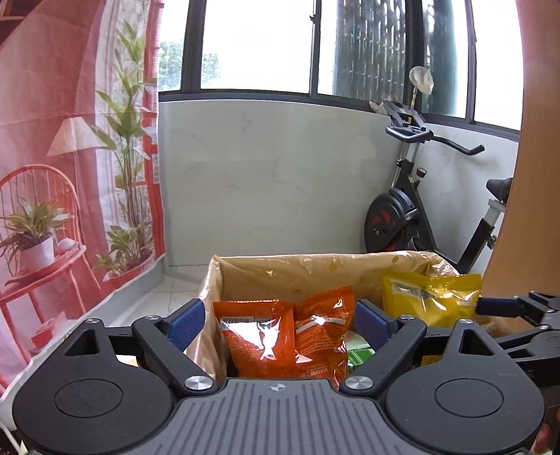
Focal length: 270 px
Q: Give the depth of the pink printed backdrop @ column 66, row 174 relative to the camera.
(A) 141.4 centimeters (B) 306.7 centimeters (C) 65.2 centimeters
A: (C) 65.2 centimeters
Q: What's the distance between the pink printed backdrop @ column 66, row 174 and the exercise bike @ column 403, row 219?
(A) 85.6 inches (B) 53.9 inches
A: (B) 53.9 inches
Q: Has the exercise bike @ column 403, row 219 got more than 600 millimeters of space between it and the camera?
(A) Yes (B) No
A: (A) Yes
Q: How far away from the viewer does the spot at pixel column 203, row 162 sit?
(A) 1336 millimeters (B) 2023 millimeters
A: (A) 1336 millimeters
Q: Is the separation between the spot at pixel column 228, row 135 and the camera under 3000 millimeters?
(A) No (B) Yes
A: (B) Yes
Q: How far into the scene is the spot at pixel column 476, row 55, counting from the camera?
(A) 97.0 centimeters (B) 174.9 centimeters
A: (A) 97.0 centimeters
